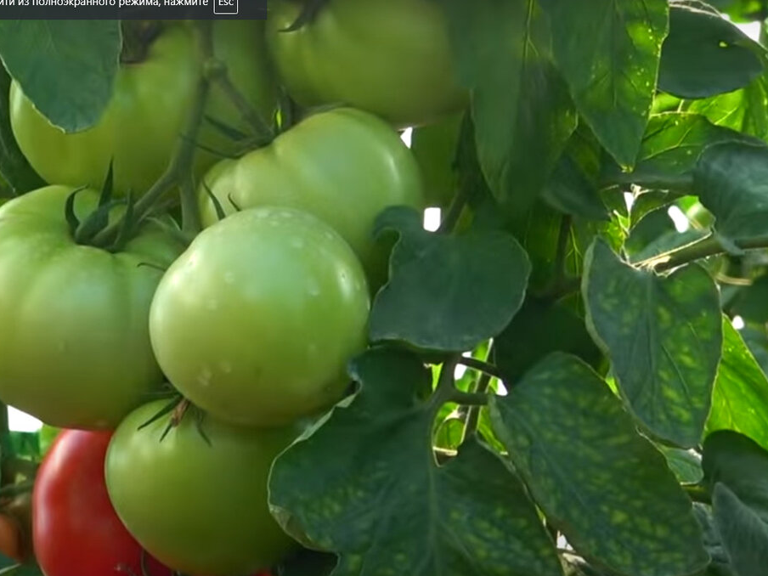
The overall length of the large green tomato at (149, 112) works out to 8.8 centimeters.
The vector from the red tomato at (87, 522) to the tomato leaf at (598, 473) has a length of 24.7 centimeters.
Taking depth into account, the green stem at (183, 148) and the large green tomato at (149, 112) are 1.7 centimeters apart.
